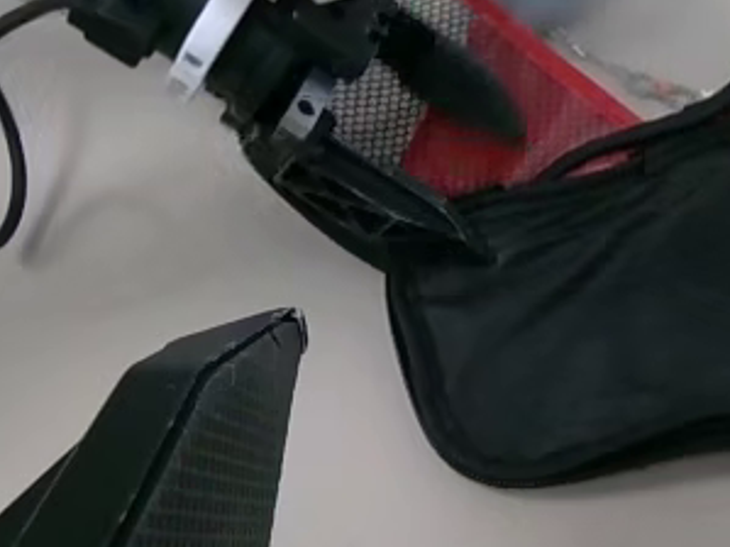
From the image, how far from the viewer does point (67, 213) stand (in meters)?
0.378

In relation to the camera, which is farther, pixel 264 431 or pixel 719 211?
pixel 719 211

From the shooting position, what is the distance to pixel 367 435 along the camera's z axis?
0.310m

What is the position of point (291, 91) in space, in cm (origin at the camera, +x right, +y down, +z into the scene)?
(-2.3, -5.8, 31.0)

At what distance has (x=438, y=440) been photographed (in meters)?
0.302

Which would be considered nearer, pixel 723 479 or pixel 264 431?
pixel 264 431

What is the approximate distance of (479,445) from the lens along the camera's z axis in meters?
0.300

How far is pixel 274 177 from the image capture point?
0.336 m

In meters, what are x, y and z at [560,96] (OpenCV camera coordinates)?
(0.079, -0.073, 0.384)

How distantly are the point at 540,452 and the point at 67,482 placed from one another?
24.1cm

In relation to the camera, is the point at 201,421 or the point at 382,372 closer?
the point at 201,421

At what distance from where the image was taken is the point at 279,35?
29.9cm

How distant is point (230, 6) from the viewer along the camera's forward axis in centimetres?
28.9

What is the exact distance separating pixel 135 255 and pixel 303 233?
0.198 ft

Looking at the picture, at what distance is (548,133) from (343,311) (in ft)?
0.371

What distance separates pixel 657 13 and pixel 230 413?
0.440m

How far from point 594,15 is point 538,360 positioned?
226mm

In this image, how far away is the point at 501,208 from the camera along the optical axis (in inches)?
14.13

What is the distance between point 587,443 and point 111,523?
249mm

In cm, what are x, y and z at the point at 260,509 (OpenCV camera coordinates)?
(-1.0, 2.2, 9.2)

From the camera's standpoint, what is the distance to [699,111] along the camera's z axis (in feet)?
1.254
